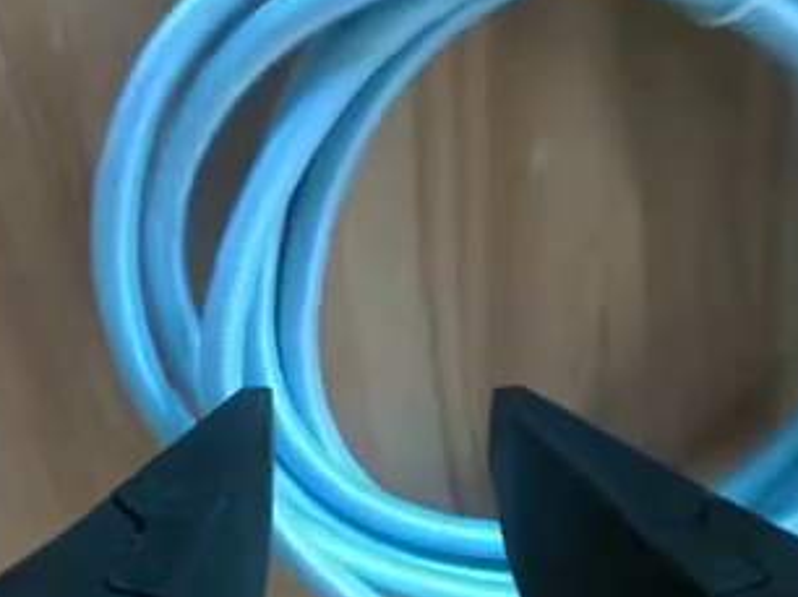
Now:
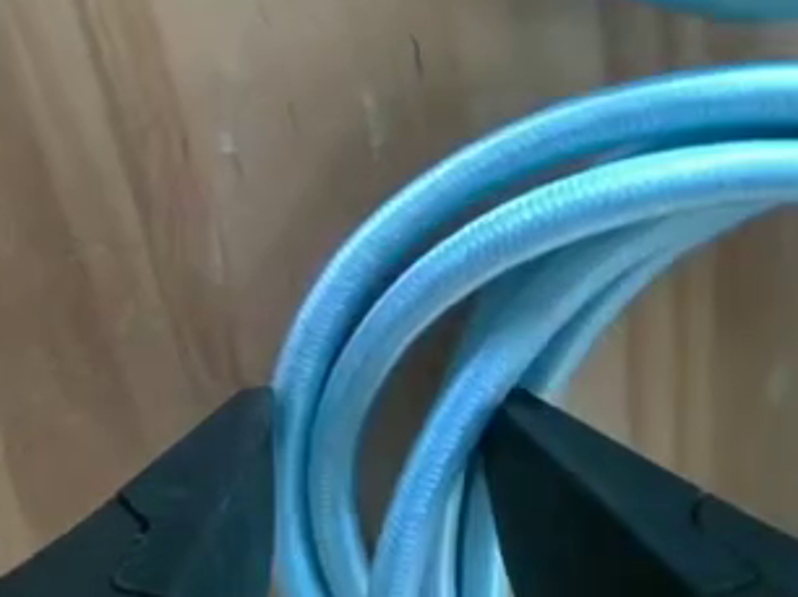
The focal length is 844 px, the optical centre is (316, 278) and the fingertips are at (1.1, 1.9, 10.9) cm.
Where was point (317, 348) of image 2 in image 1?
[150, 110]
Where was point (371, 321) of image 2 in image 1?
[203, 83]
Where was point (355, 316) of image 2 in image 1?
[187, 75]
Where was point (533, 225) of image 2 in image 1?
out of view
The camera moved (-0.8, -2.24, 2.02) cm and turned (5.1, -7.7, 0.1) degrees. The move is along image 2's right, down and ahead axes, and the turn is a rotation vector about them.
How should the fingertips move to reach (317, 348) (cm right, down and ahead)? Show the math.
In image 1: (150, 110)
Lens distortion: small
With the camera's turn undone = (150, 110) rotated by (-5.1, 7.7, -0.1) degrees = (267, 189)
Shift in y = 189 - 348 = -159 px
Pixels from centre = 189 - 278 = -89 px
Depth = (focal length × move down - pixels from centre × move ahead) / shift = (844 × (-2.24) - (-89) × 2.02) / (-159) = (-1890.56 - (-179.78)) / (-159) = -1710.78 / (-159) = 10.8 cm
Right of the camera = (x - centre x) × depth / focal length = (317 - 316) × 10.8 / 844 = 0.0 cm
Down from the camera = (y - centre y) × depth / focal length = (348 - 278) × 10.8 / 844 = 0.9 cm
Offset = (right, down, depth) - fingertips = (0.0, 0.9, 10.8) - (1.1, 1.9, 10.9) = (-1.1, -1.0, -0.1) cm
Between the fingers? yes
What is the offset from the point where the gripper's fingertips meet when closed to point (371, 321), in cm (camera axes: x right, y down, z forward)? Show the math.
In image 1: (203, 83)
Lens distortion: small
With the camera's turn undone = (203, 83) rotated by (-5.1, 7.7, -0.1) degrees = (318, 162)
Shift in y = 162 - 321 = -159 px
Pixels from centre = 162 - 278 = -116 px
Depth = (focal length × move down - pixels from centre × move ahead) / shift = (844 × (-2.24) - (-116) × 2.02) / (-159) = (-1890.56 - (-234.32)) / (-159) = -1656.24 / (-159) = 10.4 cm
Right of the camera = (x - centre x) × depth / focal length = (371 - 316) × 10.4 / 844 = 0.7 cm
Down from the camera = (y - centre y) × depth / focal length = (321 - 278) × 10.4 / 844 = 0.5 cm
Offset = (right, down, depth) - fingertips = (0.7, 0.5, 10.4) - (1.1, 1.9, 10.9) = (-0.4, -1.4, -0.5) cm
Between the fingers? maybe
